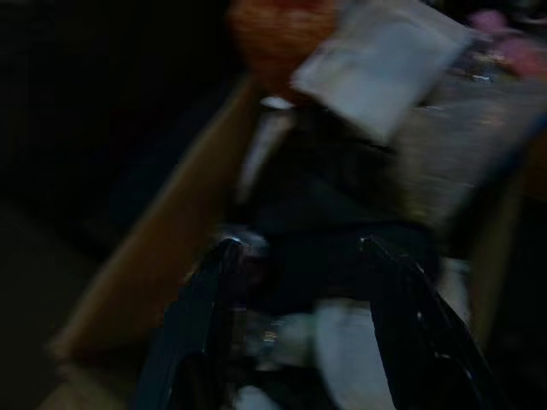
Prompt: How far does pixel (302,119) lie from the point of view of this shot (inches)? Return JSON.
Response: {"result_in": 15.1}

Prompt: For this photo, is pixel (470,353) or pixel (275,94) closer to the camera? Return JSON.
Response: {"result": "pixel (470,353)"}

Prompt: Determine the distance from pixel (249,146) to pixel (470,353). Use inches. Return JSON.
Response: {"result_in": 14.9}

Prompt: the camera and pixel (249,146) more than 30 in apart? Return JSON.
Response: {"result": false}

